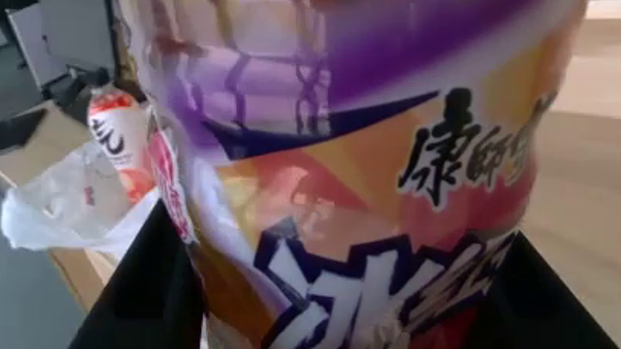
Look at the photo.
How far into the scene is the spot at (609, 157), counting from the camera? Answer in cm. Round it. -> I'd say 54cm.
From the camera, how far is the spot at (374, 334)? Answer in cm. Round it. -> Roughly 8cm.
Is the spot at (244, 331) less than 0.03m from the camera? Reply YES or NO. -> NO
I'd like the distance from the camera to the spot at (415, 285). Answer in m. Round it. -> It's about 0.07m away.
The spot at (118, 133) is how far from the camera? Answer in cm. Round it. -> Maybe 60cm.
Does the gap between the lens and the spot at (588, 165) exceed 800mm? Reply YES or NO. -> NO
